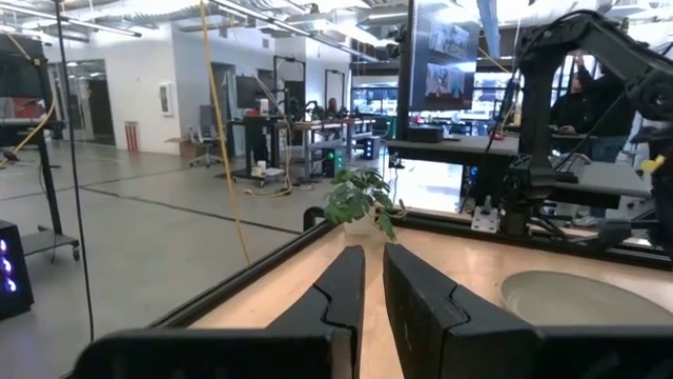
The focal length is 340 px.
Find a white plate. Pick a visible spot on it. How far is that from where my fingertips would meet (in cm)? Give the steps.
Where the fingertips would meet: at (370, 252), depth: about 11.0 cm
White plate: at (550, 298), depth: about 47.4 cm
Forward = object depth - fingertip depth = 47.4 - 11.0 = 36.4 cm
Right of the fingertips: about 28.7 cm
Down from the fingertips: about 12.9 cm
Distance = sqrt(forward^2 + right^2 + down^2) = sqrt(36.4^2 + 28.7^2 + 12.9^2) = 48.1 cm
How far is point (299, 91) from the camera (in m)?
4.74
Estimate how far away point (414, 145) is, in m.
1.26
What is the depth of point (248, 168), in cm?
470.5
